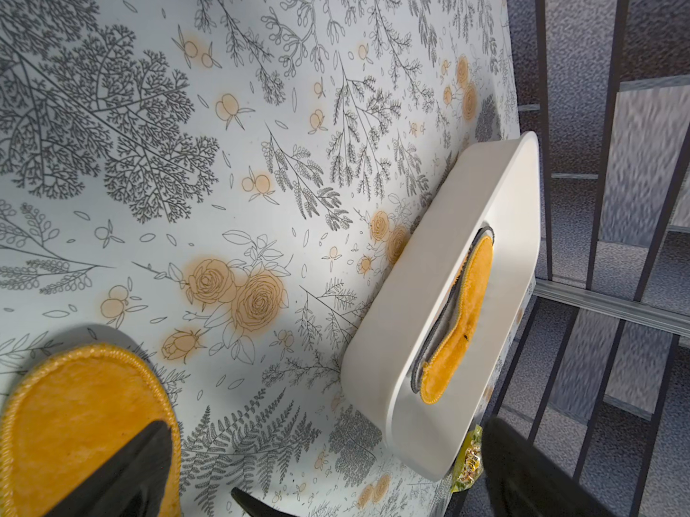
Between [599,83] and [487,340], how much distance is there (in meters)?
0.378

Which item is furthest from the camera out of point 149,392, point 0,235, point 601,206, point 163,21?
point 601,206

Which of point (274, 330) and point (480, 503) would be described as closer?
point (274, 330)

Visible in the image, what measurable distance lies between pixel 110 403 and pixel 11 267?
78 millimetres

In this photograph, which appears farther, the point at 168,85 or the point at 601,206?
the point at 601,206

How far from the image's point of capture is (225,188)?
18.6 cm

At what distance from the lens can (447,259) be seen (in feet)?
0.963

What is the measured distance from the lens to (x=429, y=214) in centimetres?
35.0

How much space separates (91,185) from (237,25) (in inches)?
4.37

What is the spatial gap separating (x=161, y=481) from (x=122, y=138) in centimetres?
13.5

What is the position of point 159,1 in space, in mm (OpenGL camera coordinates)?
(-87, 113, -141)

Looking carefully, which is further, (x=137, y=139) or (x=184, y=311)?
(x=184, y=311)

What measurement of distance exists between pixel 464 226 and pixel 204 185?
0.231 metres

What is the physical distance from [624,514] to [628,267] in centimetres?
46.1

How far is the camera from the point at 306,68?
0.210 metres

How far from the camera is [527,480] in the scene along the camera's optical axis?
78 millimetres

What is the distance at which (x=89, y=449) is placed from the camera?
6.17 inches

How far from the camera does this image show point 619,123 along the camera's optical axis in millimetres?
514

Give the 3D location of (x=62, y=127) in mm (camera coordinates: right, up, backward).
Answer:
(-120, 52, -126)

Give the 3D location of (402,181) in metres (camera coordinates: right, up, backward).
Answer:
(0.057, 0.073, -0.324)

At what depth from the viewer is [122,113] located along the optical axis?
0.140m

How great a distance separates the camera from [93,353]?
147 mm

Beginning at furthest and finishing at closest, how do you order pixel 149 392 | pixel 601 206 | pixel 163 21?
pixel 601 206 → pixel 149 392 → pixel 163 21
